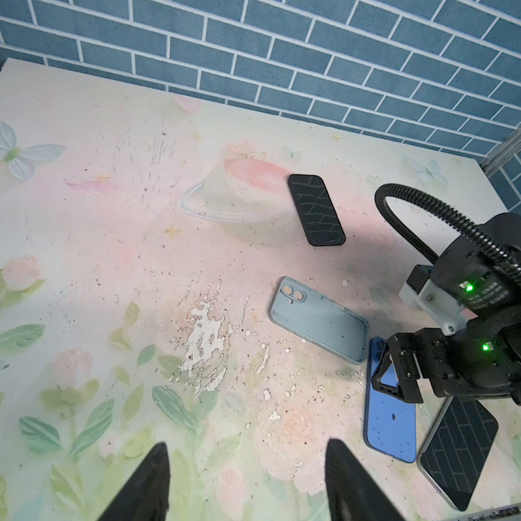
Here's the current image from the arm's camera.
**Locate the blue phone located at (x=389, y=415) relative to the gripper fingertips. Express the answer as x, y, z in centimetres on the camera axes x right, y down, z forward.**
(19.1, 11.1, 29.3)

